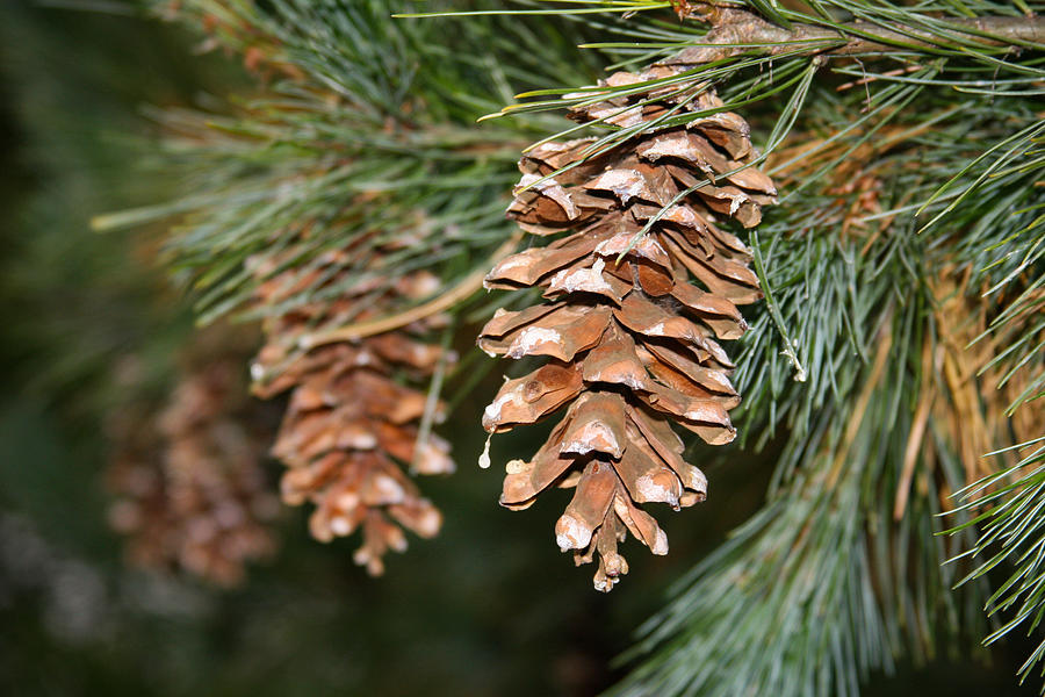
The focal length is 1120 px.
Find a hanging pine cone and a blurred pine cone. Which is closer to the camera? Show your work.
Hanging pine cone: pixel (627, 314), depth ≈ 26.5 cm
Blurred pine cone: pixel (352, 408), depth ≈ 36.8 cm
Compare the depths: 26.5 < 36.8
Closer: hanging pine cone
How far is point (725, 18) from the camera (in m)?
0.266
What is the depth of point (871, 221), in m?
0.306
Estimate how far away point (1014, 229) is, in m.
0.289
